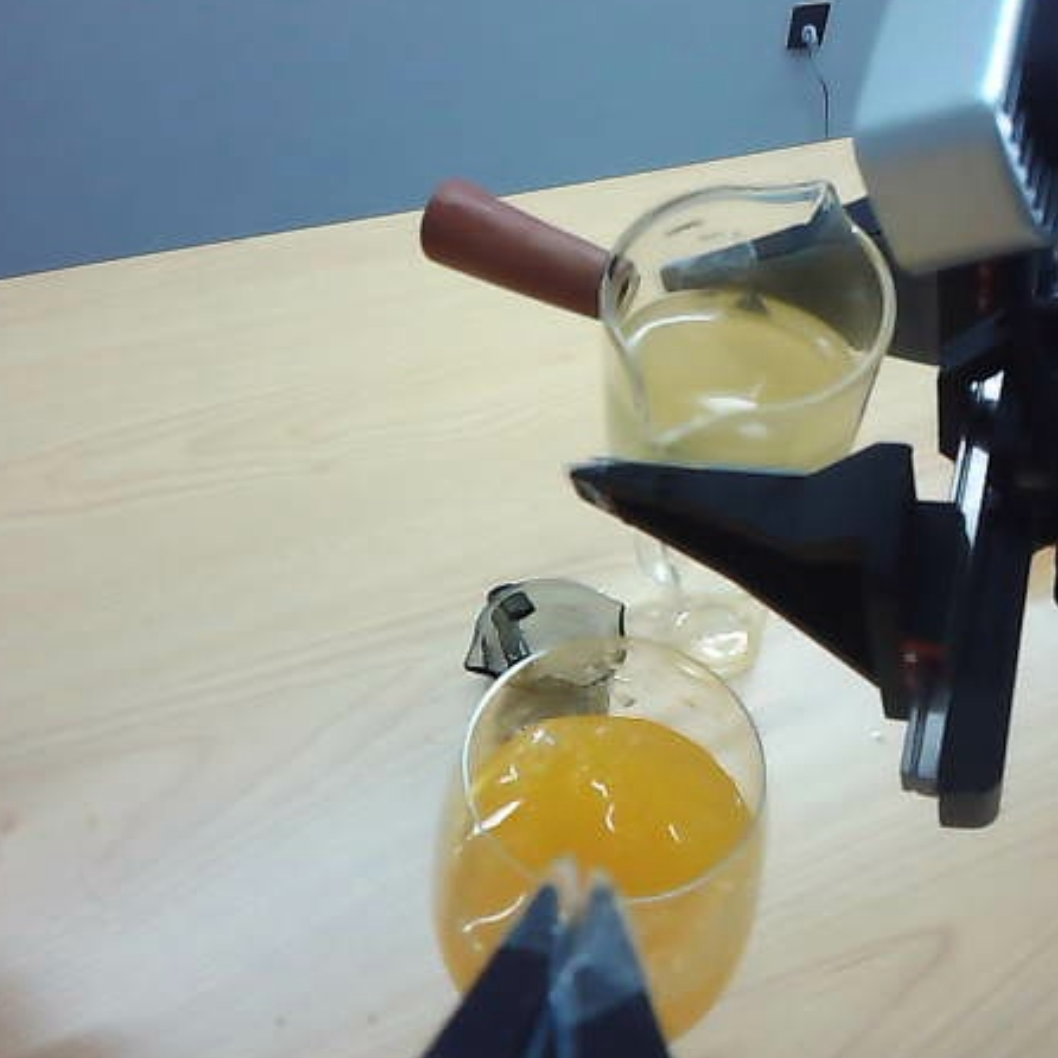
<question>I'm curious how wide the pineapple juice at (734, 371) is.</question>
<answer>5.0cm</answer>
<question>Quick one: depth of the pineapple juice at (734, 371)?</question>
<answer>21.6cm</answer>
